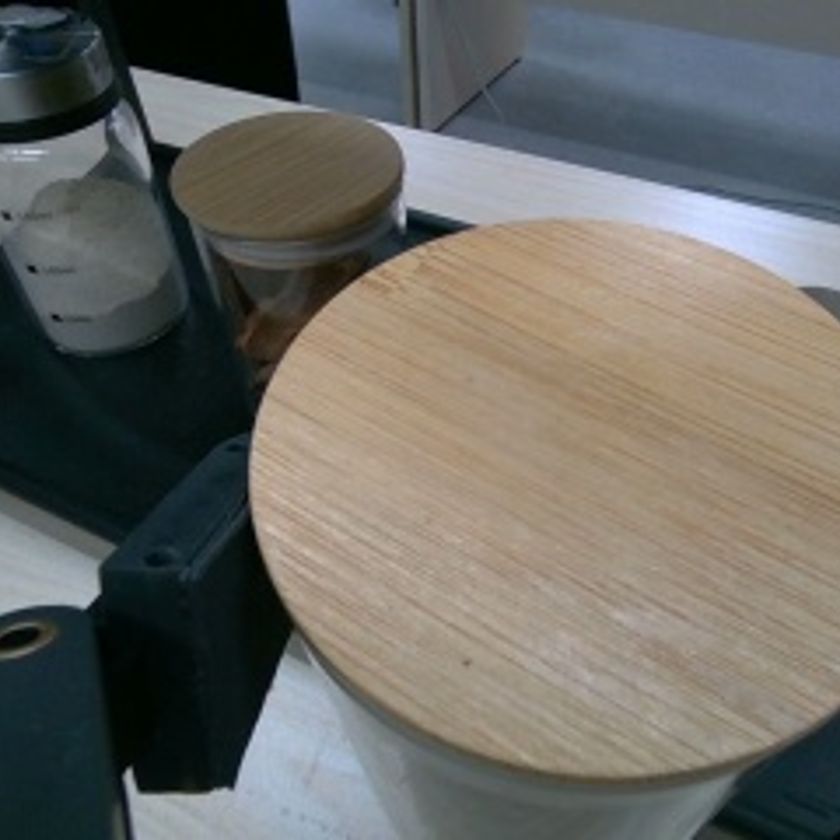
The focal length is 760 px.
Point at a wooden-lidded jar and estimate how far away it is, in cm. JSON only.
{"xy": [288, 183], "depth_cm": 21.5}
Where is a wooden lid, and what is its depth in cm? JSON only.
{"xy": [593, 467], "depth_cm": 6.5}
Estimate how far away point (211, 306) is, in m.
0.315
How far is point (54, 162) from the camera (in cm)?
23.7
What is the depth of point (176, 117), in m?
0.460
